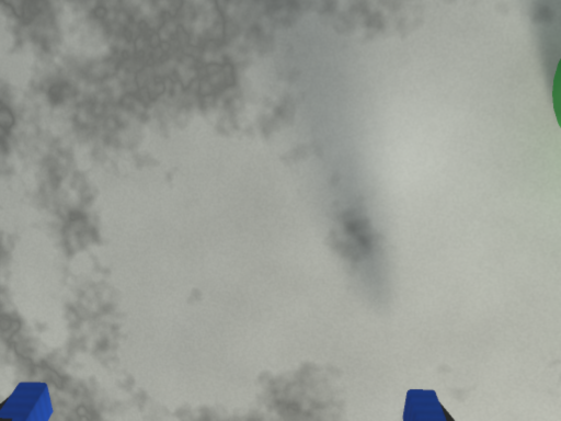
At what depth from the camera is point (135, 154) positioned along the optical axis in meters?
0.134

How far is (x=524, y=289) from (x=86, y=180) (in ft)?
0.392

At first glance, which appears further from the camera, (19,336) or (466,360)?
(19,336)

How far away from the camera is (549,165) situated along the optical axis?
115 millimetres

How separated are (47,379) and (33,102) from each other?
83 millimetres

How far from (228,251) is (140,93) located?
0.049 meters

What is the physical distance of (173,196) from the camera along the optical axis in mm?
134

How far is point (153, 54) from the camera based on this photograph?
13.0 cm

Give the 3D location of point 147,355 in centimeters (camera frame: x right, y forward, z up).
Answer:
(-3.8, 14.1, -4.2)

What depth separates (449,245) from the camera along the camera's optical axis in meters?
0.122

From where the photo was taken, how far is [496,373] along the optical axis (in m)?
0.123

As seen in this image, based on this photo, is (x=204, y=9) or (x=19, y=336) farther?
(x=19, y=336)

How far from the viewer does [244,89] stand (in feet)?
0.414

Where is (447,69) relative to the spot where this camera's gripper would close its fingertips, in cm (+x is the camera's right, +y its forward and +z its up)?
(5.2, 0.4, 7.8)

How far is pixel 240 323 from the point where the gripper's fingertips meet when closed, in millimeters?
25

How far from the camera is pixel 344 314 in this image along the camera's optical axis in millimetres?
129

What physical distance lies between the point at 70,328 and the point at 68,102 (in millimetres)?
66

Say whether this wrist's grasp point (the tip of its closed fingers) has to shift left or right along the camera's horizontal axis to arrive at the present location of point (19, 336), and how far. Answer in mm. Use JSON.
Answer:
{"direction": "left", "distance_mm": 67}

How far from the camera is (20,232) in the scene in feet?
0.472

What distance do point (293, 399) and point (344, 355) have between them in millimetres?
20

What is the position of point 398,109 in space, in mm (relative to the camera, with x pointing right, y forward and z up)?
(29, 120, 25)

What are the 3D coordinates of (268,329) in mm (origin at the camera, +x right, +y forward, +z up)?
(-3, 133, -32)

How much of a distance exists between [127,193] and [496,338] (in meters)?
0.104
